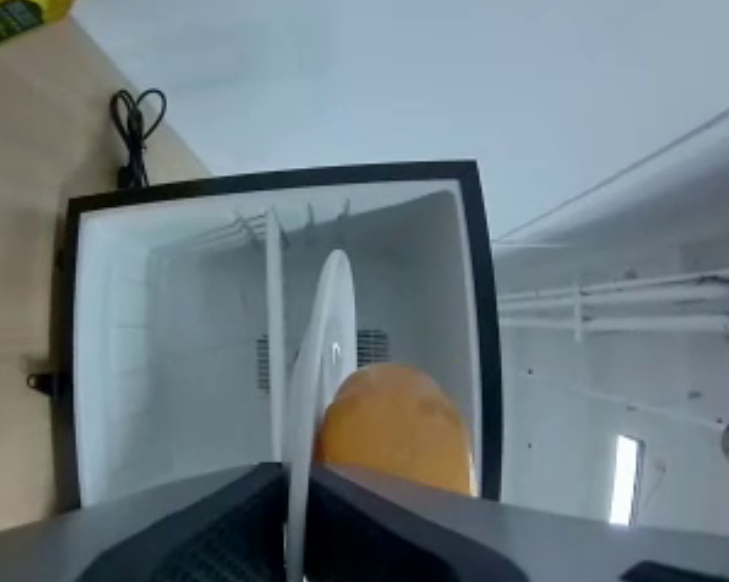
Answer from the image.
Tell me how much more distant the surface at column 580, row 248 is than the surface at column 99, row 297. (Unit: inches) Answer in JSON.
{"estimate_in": 81.0}
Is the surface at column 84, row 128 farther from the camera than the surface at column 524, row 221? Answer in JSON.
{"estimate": false}
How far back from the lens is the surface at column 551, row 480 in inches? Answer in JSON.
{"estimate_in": 139.2}
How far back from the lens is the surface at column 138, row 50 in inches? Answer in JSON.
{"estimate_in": 16.8}
